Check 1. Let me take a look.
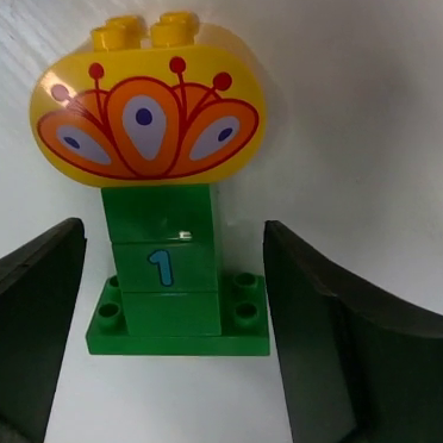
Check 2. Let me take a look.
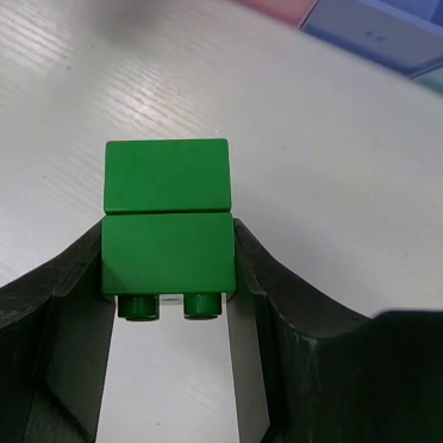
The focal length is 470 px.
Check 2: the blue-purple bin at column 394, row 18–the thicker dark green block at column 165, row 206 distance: 165 millimeters
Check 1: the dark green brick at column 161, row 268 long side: 31 millimeters
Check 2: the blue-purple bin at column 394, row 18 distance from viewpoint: 216 millimeters
